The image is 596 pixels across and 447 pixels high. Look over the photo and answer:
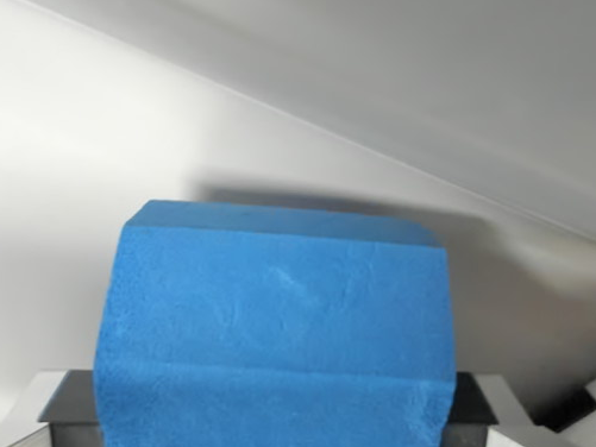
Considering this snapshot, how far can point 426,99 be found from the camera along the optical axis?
0.395 ft

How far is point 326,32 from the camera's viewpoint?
11.7 cm

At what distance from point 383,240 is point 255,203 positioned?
41mm

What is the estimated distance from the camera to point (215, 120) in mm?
122

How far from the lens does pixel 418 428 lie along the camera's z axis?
86 millimetres

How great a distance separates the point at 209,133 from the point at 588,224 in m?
0.080

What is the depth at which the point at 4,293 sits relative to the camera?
0.436 ft

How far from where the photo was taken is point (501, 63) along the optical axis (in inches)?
4.68

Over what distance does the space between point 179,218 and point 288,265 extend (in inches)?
0.79

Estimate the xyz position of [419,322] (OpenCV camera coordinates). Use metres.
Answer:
(0.018, 0.014, 0.087)

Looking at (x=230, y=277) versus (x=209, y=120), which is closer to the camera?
(x=230, y=277)

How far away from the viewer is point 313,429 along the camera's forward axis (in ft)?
0.280

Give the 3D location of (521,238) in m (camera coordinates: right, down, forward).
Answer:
(0.047, 0.003, 0.126)

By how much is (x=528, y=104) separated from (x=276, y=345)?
0.073 meters

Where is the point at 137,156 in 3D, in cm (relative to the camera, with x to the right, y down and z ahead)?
(-3.3, -1.4, 12.4)

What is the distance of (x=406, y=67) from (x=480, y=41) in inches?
0.58

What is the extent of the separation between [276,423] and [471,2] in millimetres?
85

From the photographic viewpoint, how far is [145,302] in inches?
3.42

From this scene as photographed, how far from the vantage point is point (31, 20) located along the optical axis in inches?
4.62

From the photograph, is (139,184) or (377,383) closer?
(377,383)
